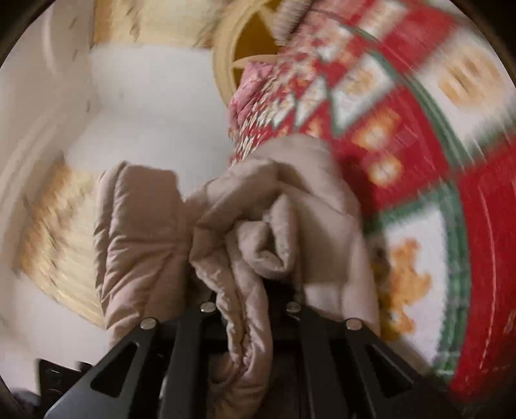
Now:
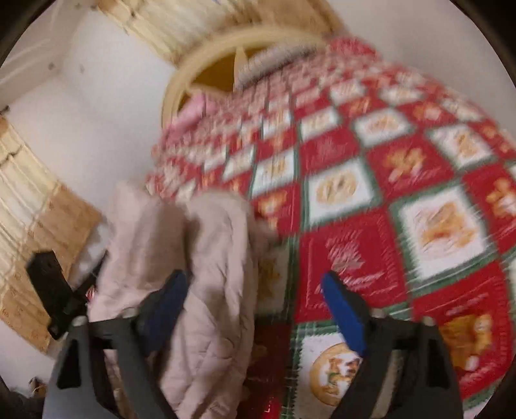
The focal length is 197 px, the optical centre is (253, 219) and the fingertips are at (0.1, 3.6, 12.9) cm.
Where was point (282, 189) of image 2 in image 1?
[382, 104]
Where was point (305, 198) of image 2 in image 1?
[430, 104]
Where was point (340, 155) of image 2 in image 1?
[434, 32]
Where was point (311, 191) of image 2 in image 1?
[433, 92]
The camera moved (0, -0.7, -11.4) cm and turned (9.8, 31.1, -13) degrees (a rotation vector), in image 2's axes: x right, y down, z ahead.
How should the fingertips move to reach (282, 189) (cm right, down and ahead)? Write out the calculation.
Match in image 1: (382, 104)
Lens distortion: too large to triangulate
Estimated depth ≈ 28.0 cm
Right of the camera ≈ 4.2 cm
Down from the camera ≈ -4.5 cm
Offset = (right, down, depth) - fingertips = (4.2, -4.5, 28.0) - (0.1, 3.6, 12.9) = (4.1, -8.1, 15.1) cm
Between the fingers? no
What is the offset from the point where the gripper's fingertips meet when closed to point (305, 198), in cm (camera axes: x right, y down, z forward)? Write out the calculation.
Match in image 1: (430, 104)
Lens distortion: too large to triangulate
Estimated depth ≈ 24.1 cm
Right of the camera ≈ 6.6 cm
Down from the camera ≈ -2.8 cm
Offset = (right, down, depth) - fingertips = (6.6, -2.8, 24.1) - (0.1, 3.6, 12.9) = (6.5, -6.4, 11.2) cm
Between the fingers? no
